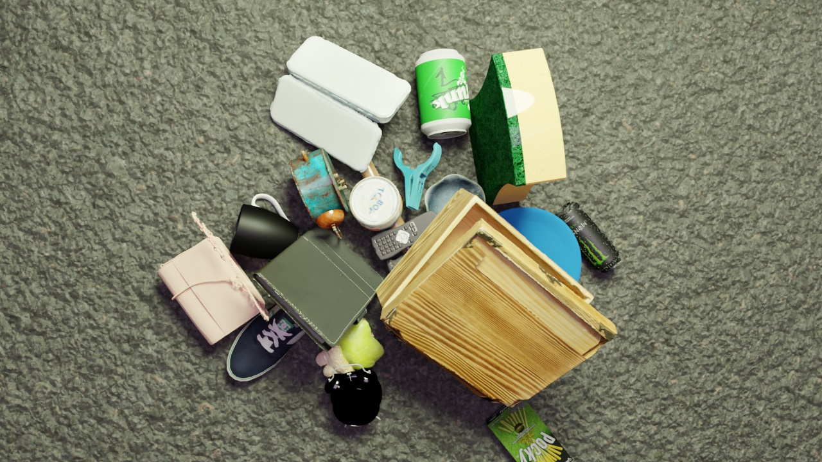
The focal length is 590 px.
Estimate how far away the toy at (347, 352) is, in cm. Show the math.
Endpoints: (324, 375), (374, 334)
Physical span ≈ 11.1 cm
Span in pixels = sqrt((374 - 324)^2 + (375 - 334)^2) = 65 px
Distance from the camera = focal length * physical span / span in pixels = 590 * 11.1 / 65 = 100.8 cm
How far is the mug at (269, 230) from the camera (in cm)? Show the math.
Endpoints: (231, 252), (282, 210)
Physical span ≈ 11.2 cm
Span in pixels = sqrt((282 - 231)^2 + (252 - 210)^2) = 66 px
Distance from the camera = focal length * physical span / span in pixels = 590 * 11.2 / 66 = 100.1 cm
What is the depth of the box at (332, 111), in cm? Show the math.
Endpoints: (287, 61), (390, 119)
Physical span ≈ 20.1 cm
Span in pixels = sqrt((390 - 287)^2 + (119 - 61)^2) = 118 px
Distance from the camera = focal length * physical span / span in pixels = 590 * 20.1 / 118 = 100.5 cm
